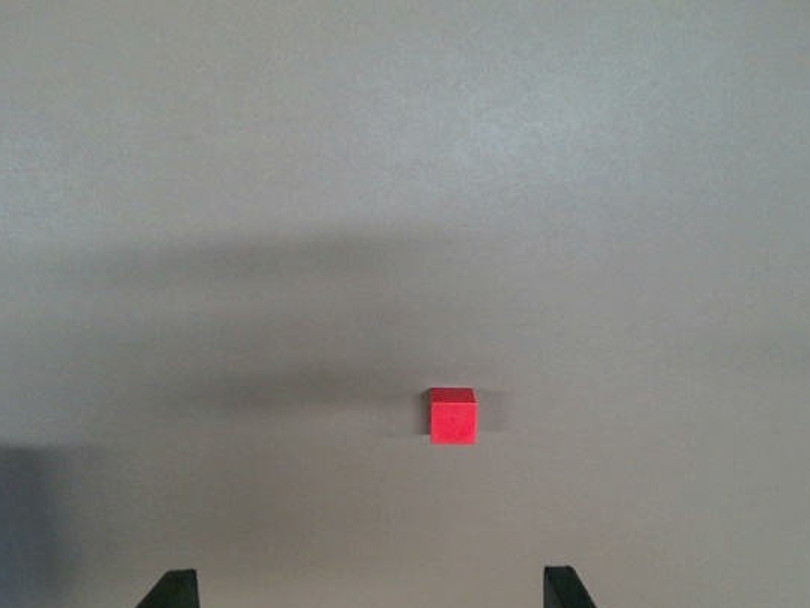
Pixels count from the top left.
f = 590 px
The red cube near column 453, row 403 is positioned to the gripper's right.
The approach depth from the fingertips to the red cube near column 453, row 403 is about twenty-nine centimetres.
